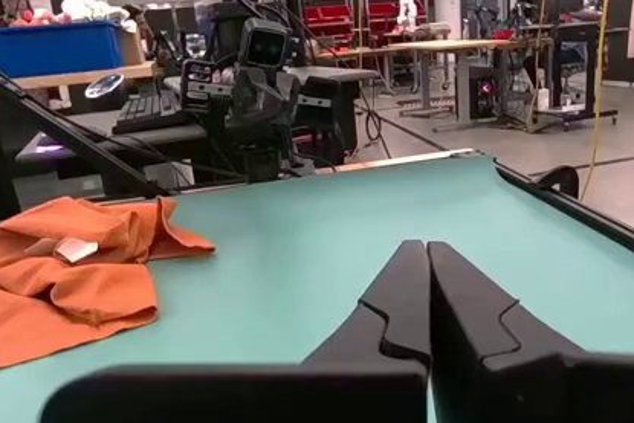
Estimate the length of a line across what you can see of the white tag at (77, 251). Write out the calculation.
Real size ≈ 3.7 cm
Endpoints: (55, 247), (91, 254)
Size in the image = sqrt((91 - 55)^2 + (254 - 247)^2) = 37 px
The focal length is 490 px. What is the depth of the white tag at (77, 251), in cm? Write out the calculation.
Distance from the camera = focal length * real size / size in the image = 490 * 3.7 / 37 = 49.0 cm
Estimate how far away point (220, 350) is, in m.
0.429
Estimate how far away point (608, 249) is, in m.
0.552
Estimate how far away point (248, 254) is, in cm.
58.8
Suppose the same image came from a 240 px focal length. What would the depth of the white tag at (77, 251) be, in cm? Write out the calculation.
Distance from the camera = focal length * real size / size in the image = 240 * 3.7 / 37 = 24.0 cm
